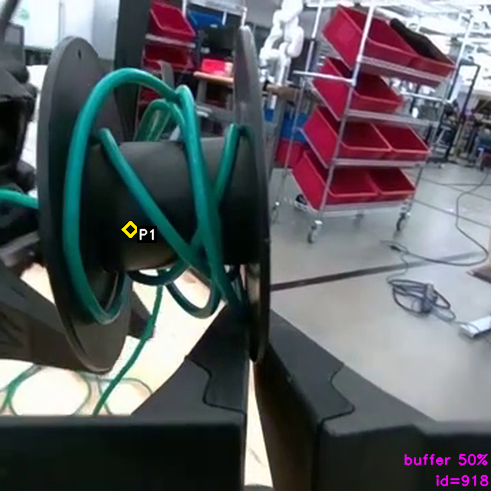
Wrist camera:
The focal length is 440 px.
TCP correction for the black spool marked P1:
left 3.0 centimetres, up 2.2 centimetres
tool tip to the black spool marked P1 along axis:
0.7 centimetres
